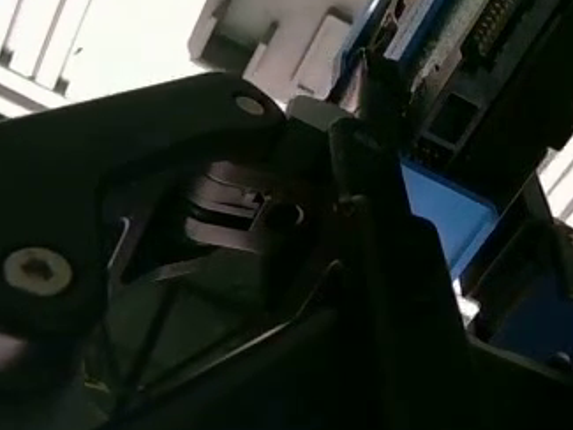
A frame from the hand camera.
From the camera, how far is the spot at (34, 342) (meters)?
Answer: 0.067 meters.
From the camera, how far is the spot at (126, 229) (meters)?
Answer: 0.099 meters.
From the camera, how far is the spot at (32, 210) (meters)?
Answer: 0.077 meters.
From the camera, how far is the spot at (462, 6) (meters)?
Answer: 0.130 meters.
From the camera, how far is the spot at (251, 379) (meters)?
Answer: 0.074 meters.
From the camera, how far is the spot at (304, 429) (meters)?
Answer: 0.070 meters.
